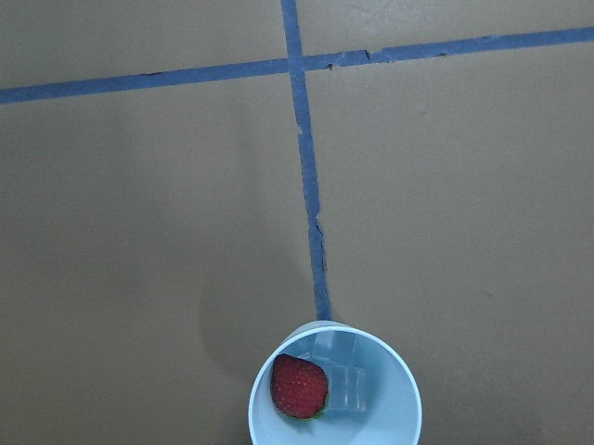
- How far into the scene is point column 112, row 358, counting from the camera (cm)? Tell me briefly.
- Maybe 27.3 centimeters.
- distance point column 112, row 358 and point column 478, row 339
Answer in cm. Tell me briefly.
- 23.3 centimeters
- What depth would a depth sensor at the camera report for point column 205, row 100 (cm)? Tell me briefly.
- Point column 205, row 100 sits about 28.4 centimeters away.
- What's the range from the camera to point column 537, row 384 (cm)? Tell me briefly.
- Point column 537, row 384 sits about 27.5 centimeters away.
- Taking depth into account, what's the distance between point column 205, row 100 and point column 185, row 225 (cm)? Tell me briefly.
- It comes to 8.4 centimeters.
- Tell me the distance from the camera to point column 323, row 313. Answer in cm. Tell me briefly.
- Around 27.7 centimeters.
- How long would a straight line from point column 323, row 282 to point column 537, row 384 be (cm)? Tell me briefly.
- About 15.1 centimeters, straight-line.
